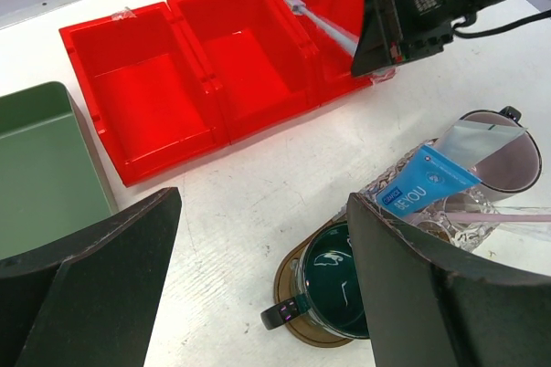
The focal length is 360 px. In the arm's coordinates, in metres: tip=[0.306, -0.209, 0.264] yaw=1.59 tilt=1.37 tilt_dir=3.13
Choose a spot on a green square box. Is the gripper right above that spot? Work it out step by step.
Green square box: at (47, 190)
Spot straight below the gripper: (239, 284)
Offset right in the picture ≈ -0.211 m
Offset up in the picture ≈ 0.089 m
Picture right, in the arm's axes = (cos(yaw), sin(yaw)) = (cos(1.59), sin(1.59)) = (-0.019, 1.000)
Picture up, in the arm's axes = (-sin(yaw), cos(yaw)) = (-1.000, -0.019)
Move = offset right * picture right + offset up * picture up = -0.211 * (-0.019, 1.000) + 0.089 * (-1.000, -0.019) = (-0.085, -0.213) m
Target = tip + move = (0.306, -0.209) + (-0.085, -0.213) = (0.221, -0.422) m
Distance to move = sqrt((-0.085)^2 + (-0.213)^2) = 0.229 m
Lined up (within 0.02 m)? 0.229 >= 0.02, so no
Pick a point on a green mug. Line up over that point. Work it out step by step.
Green mug: at (325, 286)
Spot straight below the gripper: (239, 284)
Offset right in the picture ≈ 0.083 m
Offset up in the picture ≈ -0.003 m
Picture right, in the arm's axes = (cos(yaw), sin(yaw)) = (cos(1.59), sin(1.59)) = (-0.019, 1.000)
Picture up, in the arm's axes = (-sin(yaw), cos(yaw)) = (-1.000, -0.019)
Move = offset right * picture right + offset up * picture up = 0.083 * (-0.019, 1.000) + (-0.003) * (-1.000, -0.019) = (0.001, 0.083) m
Target = tip + move = (0.306, -0.209) + (0.001, 0.083) = (0.307, -0.126) m
Distance to move = sqrt(0.001^2 + 0.083^2) = 0.083 m
Already lined up (within 0.02 m)? 0.083 >= 0.02, so no
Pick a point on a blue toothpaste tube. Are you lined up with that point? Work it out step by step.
Blue toothpaste tube: at (431, 176)
Spot straight below the gripper: (239, 284)
Offset right in the picture ≈ 0.133 m
Offset up in the picture ≈ 0.058 m
Picture right, in the arm's axes = (cos(yaw), sin(yaw)) = (cos(1.59), sin(1.59)) = (-0.019, 1.000)
Picture up, in the arm's axes = (-sin(yaw), cos(yaw)) = (-1.000, -0.019)
Move = offset right * picture right + offset up * picture up = 0.133 * (-0.019, 1.000) + 0.058 * (-1.000, -0.019) = (-0.061, 0.132) m
Target = tip + move = (0.306, -0.209) + (-0.061, 0.132) = (0.245, -0.077) m
Distance to move = sqrt((-0.061)^2 + 0.132^2) = 0.145 m
Lined up (within 0.02 m)? 0.145 >= 0.02, so no
